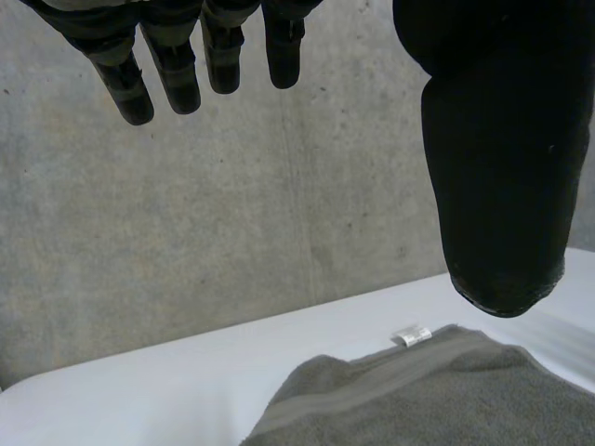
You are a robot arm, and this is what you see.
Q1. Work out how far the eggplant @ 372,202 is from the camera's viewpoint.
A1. Not in frame

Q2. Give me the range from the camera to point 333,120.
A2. 71.5 cm

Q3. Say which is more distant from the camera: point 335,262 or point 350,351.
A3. Point 335,262

